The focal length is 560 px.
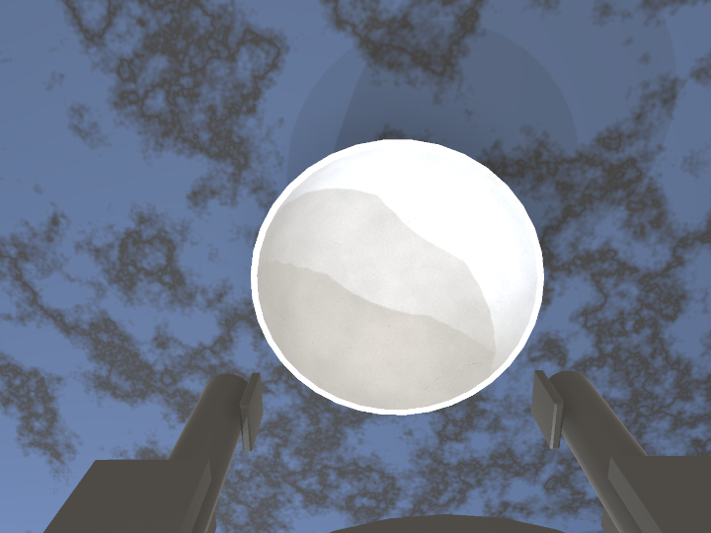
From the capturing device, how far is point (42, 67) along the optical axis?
28.6cm

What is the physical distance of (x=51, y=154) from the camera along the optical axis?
29.9cm

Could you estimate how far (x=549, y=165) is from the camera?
0.287 m

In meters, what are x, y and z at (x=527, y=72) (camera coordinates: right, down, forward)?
(0.084, -0.095, 0.274)

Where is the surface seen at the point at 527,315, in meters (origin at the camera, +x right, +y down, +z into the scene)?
(0.082, 0.023, 0.266)

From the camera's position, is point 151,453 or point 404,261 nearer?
point 404,261

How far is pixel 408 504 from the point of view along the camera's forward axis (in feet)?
1.170

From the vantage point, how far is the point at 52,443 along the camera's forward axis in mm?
356

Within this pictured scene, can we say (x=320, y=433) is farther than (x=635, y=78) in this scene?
Yes

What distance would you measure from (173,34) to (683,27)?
0.805 ft

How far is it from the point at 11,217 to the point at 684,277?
1.214ft

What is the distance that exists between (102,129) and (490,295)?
0.221m

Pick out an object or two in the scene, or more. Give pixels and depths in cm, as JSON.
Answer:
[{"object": "bowl", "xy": [397, 276], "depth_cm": 30.6}]

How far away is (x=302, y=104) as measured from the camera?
28.4 centimetres

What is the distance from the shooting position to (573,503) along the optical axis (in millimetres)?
350

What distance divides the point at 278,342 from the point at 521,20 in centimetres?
19.4

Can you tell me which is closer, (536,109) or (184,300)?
(536,109)

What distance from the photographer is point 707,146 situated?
0.920 ft
